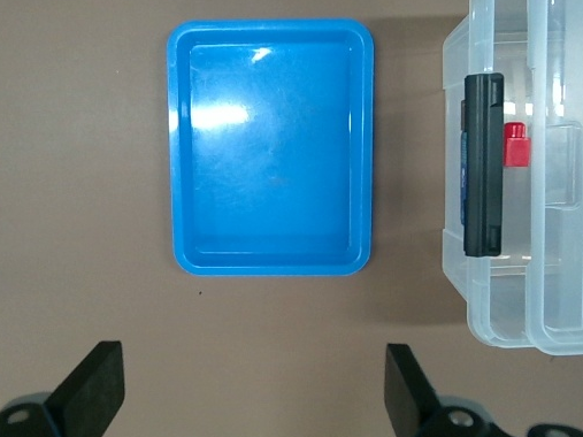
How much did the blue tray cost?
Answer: Can't tell from the photo.
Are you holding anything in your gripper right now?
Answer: No, the gripper's fingers are open with nothing between them.
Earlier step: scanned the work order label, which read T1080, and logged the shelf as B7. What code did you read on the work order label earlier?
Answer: T1080
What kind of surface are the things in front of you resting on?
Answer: A plain tan-brown surface
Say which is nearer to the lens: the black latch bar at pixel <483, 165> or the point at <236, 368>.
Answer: The black latch bar at pixel <483, 165> is nearer the lens.
